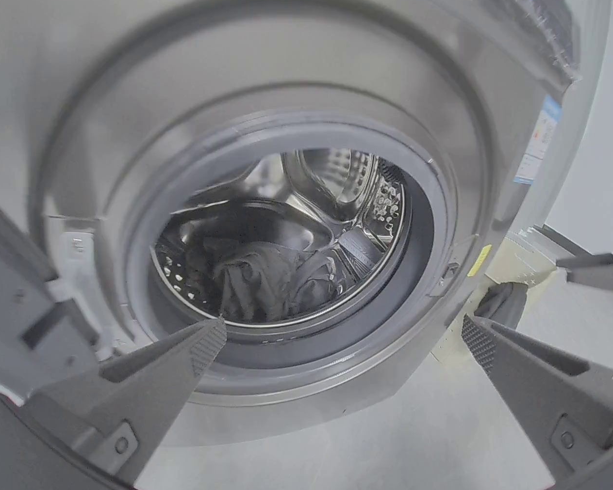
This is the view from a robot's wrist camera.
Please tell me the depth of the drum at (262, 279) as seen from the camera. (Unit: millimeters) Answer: 390 mm or so.
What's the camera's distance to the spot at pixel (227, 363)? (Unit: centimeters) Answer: Its depth is about 29.4 cm.
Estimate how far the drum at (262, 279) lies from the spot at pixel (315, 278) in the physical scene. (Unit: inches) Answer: About 5.9 in.
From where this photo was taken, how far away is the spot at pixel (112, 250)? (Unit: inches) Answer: About 6.2 in from the camera.
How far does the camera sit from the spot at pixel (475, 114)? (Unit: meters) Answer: I'd estimate 0.164 m.
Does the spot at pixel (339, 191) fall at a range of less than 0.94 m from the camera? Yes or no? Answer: yes
